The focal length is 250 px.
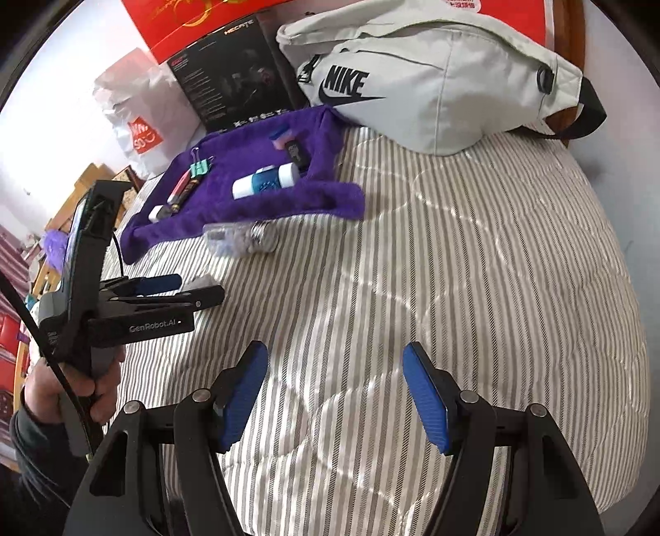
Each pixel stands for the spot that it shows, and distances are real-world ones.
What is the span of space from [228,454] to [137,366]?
0.171 metres

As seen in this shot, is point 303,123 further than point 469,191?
Yes

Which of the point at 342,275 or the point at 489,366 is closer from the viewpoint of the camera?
the point at 489,366

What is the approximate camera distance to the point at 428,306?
0.621 feet

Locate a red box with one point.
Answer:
[206,20]

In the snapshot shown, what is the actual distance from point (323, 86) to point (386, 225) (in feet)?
0.839

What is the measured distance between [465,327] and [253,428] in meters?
0.185

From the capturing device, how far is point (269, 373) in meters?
0.192

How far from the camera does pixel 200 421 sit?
2.44 inches

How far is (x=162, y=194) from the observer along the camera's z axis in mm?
369

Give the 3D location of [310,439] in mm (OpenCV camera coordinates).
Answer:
(-18, 117, 161)

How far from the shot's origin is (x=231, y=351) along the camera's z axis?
20.9cm

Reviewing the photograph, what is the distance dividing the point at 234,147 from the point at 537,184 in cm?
47.2

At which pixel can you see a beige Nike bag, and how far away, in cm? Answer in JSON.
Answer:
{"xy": [433, 78], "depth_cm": 17.5}

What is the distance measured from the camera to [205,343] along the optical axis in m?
0.220

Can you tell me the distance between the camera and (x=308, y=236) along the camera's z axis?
25.0 centimetres

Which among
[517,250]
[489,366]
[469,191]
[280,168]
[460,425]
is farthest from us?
[280,168]

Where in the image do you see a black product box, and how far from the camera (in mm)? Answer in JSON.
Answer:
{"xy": [231, 78], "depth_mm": 329}

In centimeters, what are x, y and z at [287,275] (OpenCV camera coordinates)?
(-4.5, -0.5, 23.4)

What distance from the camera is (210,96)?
360mm

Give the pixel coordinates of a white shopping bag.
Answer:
(136,115)
